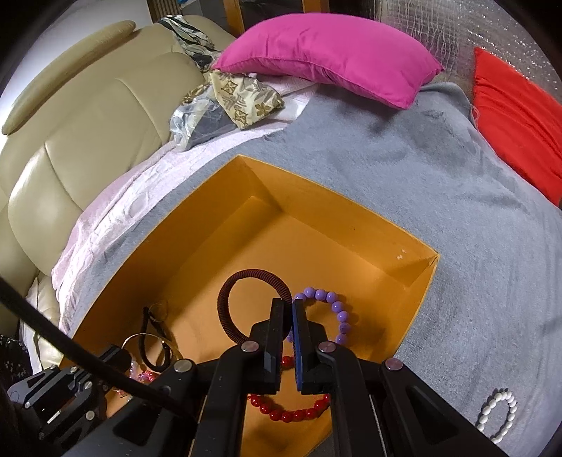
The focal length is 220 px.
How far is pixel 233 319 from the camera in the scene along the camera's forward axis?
0.17m

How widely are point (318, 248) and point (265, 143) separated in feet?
0.63

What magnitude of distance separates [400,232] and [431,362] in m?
0.12

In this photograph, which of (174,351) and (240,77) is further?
(240,77)

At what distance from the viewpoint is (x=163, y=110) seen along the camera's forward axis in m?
0.37

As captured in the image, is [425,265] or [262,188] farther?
[262,188]

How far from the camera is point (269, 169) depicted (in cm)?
18.5

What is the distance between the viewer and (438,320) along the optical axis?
0.489 ft

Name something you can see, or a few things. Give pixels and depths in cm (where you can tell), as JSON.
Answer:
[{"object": "maroon hair tie", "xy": [246, 281]}, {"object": "magenta pillow", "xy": [327, 53]}, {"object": "orange box", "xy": [351, 207], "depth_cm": 15.1}]

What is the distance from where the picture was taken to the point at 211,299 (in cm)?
18.6

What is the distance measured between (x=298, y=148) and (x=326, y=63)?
13.4cm

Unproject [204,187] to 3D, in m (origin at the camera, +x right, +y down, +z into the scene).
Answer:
(-0.074, -0.056, 0.188)

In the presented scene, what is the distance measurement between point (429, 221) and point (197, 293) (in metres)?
0.26

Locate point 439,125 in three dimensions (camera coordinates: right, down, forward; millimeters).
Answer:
(257, -202, 245)

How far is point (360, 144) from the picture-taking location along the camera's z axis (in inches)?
11.15

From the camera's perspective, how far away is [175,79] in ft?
1.21

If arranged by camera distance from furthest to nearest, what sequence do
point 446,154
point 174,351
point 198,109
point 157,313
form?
point 198,109 → point 446,154 → point 157,313 → point 174,351

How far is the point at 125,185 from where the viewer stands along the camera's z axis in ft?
1.10
